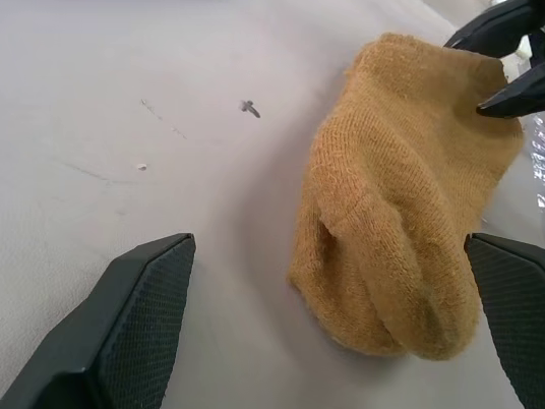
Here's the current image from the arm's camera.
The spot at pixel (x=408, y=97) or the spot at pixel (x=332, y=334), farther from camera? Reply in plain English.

The spot at pixel (x=408, y=97) is the more distant one.

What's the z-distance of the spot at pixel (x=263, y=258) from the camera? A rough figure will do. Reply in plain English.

It's about 0.11 metres away.

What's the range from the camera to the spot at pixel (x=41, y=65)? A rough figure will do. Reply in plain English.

It's about 0.12 metres away.

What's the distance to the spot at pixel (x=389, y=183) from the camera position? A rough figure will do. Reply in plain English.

0.11 metres.

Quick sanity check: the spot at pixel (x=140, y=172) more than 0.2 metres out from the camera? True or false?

False.

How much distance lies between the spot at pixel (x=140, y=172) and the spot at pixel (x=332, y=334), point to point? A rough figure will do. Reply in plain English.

Just about 0.07 metres.

